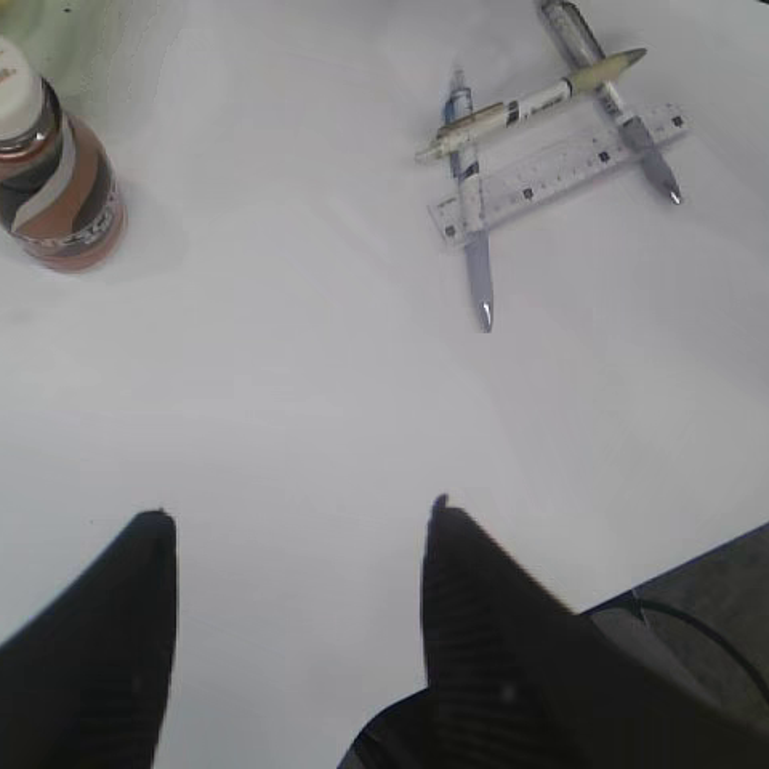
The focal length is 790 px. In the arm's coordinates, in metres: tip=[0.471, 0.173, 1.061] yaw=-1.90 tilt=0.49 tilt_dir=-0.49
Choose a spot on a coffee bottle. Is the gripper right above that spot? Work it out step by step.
Coffee bottle: at (37, 161)
Going straight down, the gripper lands at: (244, 482)
Gap right in the picture ≈ -0.083 m
Gap up in the picture ≈ 0.125 m
Picture right, in the arm's axes = (cos(yaw), sin(yaw)) = (cos(-1.90), sin(-1.90)) = (-0.323, -0.946)
Picture up, in the arm's axes = (-sin(yaw), cos(yaw)) = (0.946, -0.323)
Move = gap right × picture right + gap up × picture up = -0.083 × (-0.323, -0.946) + 0.125 × (0.946, -0.323) = (0.145, 0.038) m
Target = tip + move = (0.471, 0.173) + (0.145, 0.038) = (0.616, 0.211) m
Length of the move = √(0.145² + 0.038²) = 0.150 m
Lined up (within 0.02 m)? 0.150 ≥ 0.02, so no
